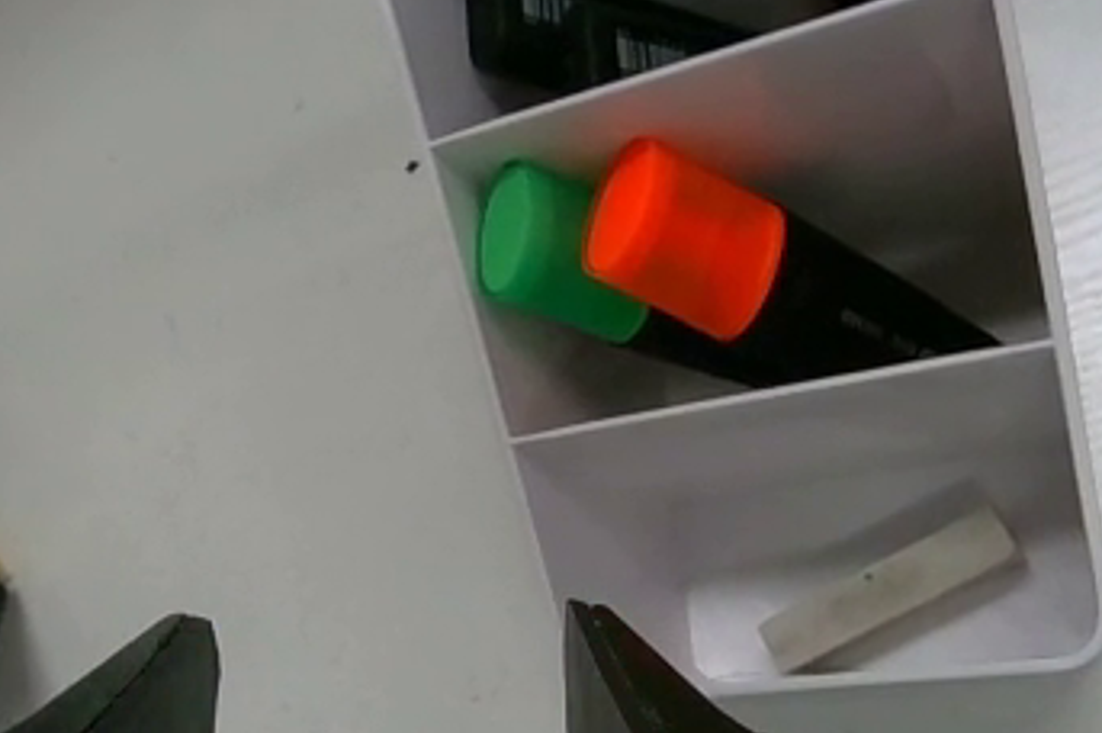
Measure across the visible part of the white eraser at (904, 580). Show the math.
Real size ≈ 5.3 cm
Edge pixels: (769, 651), (1003, 530)
Apparent size = sqrt((1003 - 769)^2 + (651 - 530)^2) = 263 px
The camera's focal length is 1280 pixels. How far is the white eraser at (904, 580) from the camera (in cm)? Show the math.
Distance = focal length * real size / apparent size = 1280 * 5.3 / 263 = 25.8 cm
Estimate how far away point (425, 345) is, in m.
0.35
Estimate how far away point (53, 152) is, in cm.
43.8
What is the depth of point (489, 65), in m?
0.24
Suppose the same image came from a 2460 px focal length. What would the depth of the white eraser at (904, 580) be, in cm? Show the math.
Distance = focal length * real size / apparent size = 2460 * 5.3 / 263 = 49.6 cm
